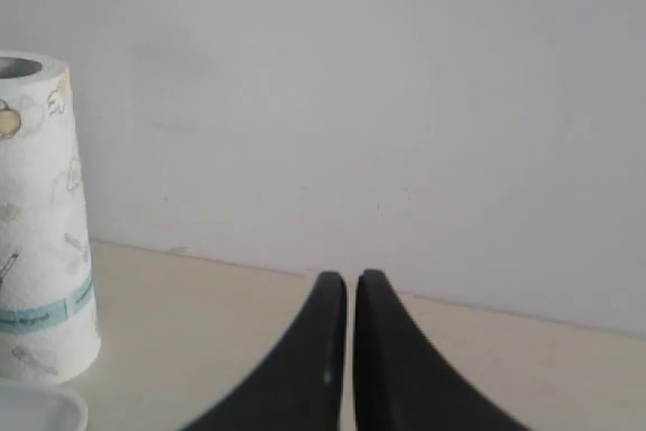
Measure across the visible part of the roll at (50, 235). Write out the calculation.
Physical size ≈ 25.6 cm
Edges: (50, 58), (50, 382)
Apparent size = 382 - 58 = 324 px
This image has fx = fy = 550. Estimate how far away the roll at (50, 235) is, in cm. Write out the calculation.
Depth = focal length * physical size / apparent size = 550 * 25.6 / 324 = 43.5 cm
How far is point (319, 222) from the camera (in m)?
0.60
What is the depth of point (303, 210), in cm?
60.0
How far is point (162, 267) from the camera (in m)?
0.62
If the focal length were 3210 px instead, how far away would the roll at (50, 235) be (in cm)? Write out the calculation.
Depth = focal length * physical size / apparent size = 3210 * 25.6 / 324 = 253.6 cm
